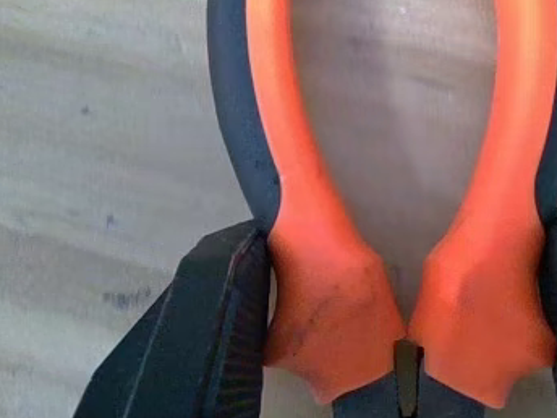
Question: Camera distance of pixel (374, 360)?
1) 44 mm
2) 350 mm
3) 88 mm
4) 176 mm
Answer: 3

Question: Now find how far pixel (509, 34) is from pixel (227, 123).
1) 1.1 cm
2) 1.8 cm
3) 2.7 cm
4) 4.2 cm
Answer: 4

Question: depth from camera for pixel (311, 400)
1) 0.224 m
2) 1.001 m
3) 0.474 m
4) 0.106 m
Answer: 4

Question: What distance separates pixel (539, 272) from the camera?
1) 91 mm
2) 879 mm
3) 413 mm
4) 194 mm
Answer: 1

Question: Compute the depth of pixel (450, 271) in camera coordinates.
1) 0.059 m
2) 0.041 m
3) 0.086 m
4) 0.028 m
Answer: 3

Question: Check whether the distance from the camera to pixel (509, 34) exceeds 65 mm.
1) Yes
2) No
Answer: 1

